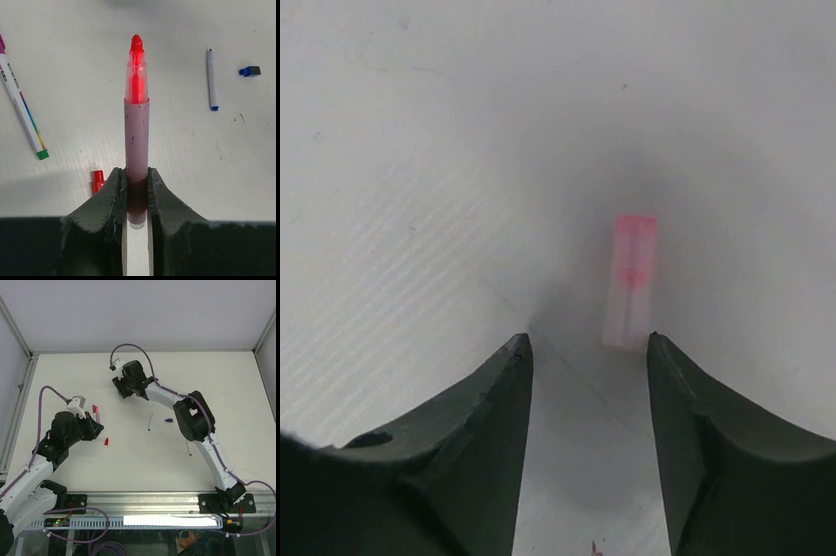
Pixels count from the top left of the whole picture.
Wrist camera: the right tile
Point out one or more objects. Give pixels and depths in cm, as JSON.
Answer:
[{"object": "pale pink translucent cap", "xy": [631, 282], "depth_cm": 15.4}]

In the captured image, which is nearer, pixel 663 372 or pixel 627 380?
pixel 663 372

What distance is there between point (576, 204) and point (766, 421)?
0.094 meters

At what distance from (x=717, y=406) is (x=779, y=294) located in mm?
79

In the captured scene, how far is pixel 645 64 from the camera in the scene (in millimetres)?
155

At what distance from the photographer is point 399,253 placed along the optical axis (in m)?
0.159

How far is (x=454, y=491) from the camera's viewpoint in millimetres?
63

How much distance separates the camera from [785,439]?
0.223 ft

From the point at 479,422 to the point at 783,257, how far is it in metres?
0.112

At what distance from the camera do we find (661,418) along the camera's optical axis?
11.2 centimetres

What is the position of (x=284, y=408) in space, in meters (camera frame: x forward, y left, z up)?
(0.160, 0.084, -0.040)

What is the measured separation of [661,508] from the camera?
152 mm

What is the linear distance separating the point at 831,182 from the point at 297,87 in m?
0.170

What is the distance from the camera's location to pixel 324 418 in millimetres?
159

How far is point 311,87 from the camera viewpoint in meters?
0.162

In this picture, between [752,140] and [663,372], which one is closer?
[663,372]

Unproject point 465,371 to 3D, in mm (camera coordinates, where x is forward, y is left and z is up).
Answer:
(157, 28, -29)
